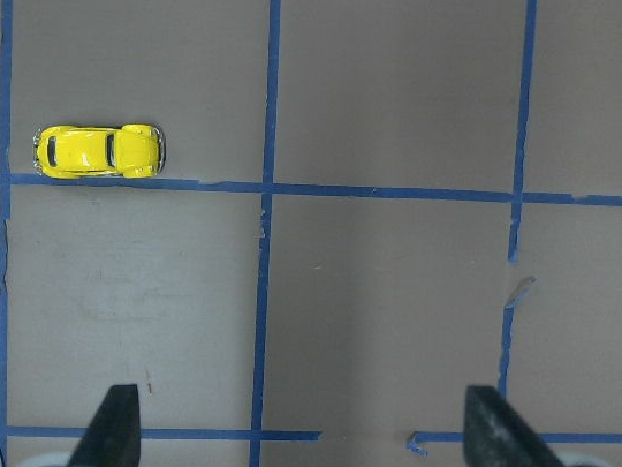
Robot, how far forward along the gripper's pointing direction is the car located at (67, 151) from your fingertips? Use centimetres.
30.2 centimetres

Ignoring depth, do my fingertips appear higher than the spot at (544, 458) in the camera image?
yes

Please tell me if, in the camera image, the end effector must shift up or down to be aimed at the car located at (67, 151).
up

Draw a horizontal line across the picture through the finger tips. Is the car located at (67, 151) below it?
no

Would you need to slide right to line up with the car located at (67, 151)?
no

